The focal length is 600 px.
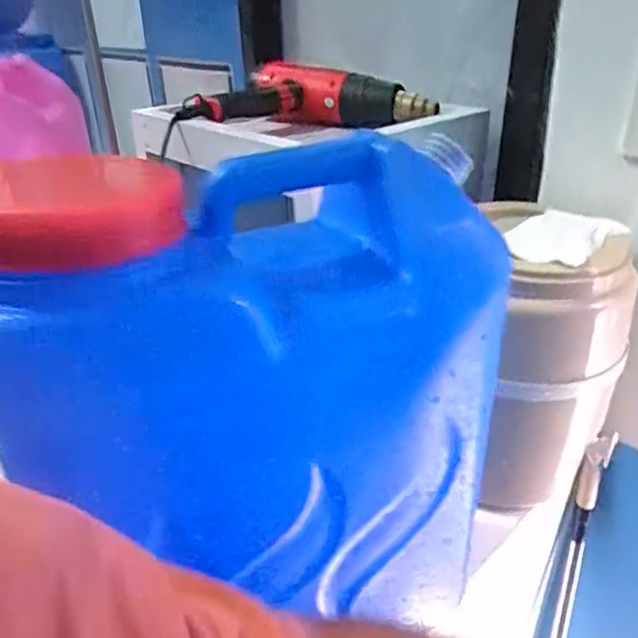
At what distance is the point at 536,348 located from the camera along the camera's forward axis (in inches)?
21.55

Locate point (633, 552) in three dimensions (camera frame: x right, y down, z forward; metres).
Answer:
(0.393, 0.291, 0.749)

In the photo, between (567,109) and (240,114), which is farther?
(240,114)

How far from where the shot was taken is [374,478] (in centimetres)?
38.4

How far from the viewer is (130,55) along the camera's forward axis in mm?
1249

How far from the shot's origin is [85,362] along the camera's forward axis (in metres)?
0.291

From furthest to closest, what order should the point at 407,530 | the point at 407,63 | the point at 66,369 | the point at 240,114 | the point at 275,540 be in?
the point at 407,63
the point at 240,114
the point at 407,530
the point at 275,540
the point at 66,369

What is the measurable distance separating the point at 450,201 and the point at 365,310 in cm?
8.5

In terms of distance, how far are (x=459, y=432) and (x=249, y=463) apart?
0.149m

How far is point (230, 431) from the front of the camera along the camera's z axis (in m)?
0.341

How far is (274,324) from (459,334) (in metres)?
0.120

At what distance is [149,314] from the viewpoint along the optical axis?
29.2 centimetres

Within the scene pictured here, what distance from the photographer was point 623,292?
21.94 inches

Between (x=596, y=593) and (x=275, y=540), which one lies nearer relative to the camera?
(x=275, y=540)

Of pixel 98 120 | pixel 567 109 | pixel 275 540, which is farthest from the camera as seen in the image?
pixel 98 120

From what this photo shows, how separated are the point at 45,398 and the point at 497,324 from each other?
0.265m

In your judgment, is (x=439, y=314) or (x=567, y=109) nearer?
(x=439, y=314)

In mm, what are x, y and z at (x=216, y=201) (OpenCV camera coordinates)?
(-63, -73, 370)

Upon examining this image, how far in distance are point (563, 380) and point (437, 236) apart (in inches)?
10.63

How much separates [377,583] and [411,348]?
18.0 centimetres

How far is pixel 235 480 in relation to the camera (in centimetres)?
34.7

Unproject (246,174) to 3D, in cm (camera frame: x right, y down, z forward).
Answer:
(-4.2, -8.4, 35.0)

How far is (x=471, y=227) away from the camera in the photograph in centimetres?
36.9
